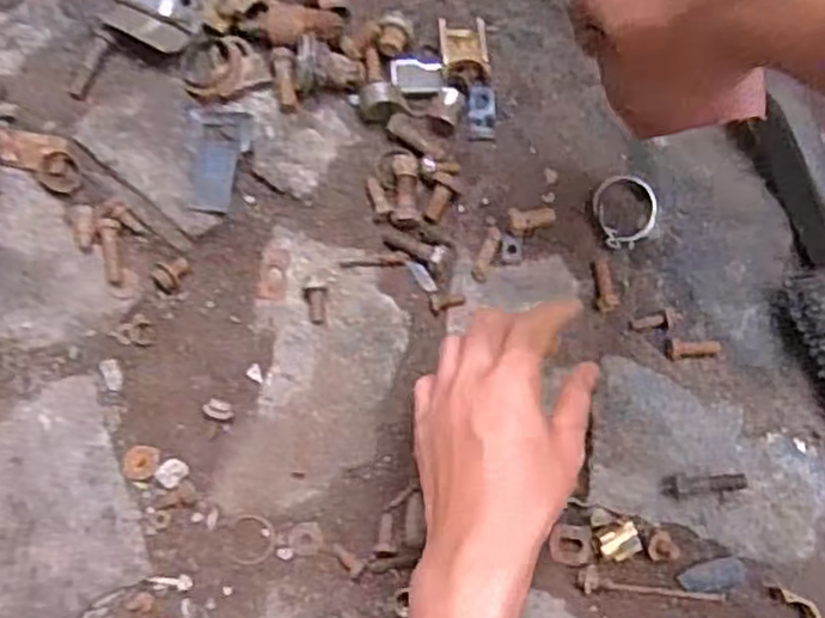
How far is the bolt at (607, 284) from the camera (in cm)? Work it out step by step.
Edges: (602, 256), (608, 312)
Physical span ~ 3.3 cm
Apparent span = sqrt((608 - 602)**2 + (312 - 256)**2) = 56 px
Focal length ~ 800 px
Distance = focal length * physical span / apparent span = 800 * 3.3 / 56 = 47.1 cm
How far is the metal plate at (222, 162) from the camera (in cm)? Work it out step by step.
Edges: (222, 111), (217, 215)
Physical span ~ 6.0 cm
Apparent span = sqrt((222 - 217)**2 + (215 - 111)**2) = 104 px
Distance = focal length * physical span / apparent span = 800 * 6.0 / 104 = 46.2 cm
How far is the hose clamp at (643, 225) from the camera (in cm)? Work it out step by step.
Edges: (624, 174), (624, 248)
Physical span ~ 4.4 cm
Apparent span = 248 - 174 = 74 px
Distance = focal length * physical span / apparent span = 800 * 4.4 / 74 = 47.6 cm
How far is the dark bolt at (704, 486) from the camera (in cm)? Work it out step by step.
Edges: (662, 488), (747, 479)
Physical span ~ 5.0 cm
Apparent span = sqrt((747 - 662)**2 + (488 - 479)**2) = 85 px
Distance = focal length * physical span / apparent span = 800 * 5.0 / 85 = 47.1 cm
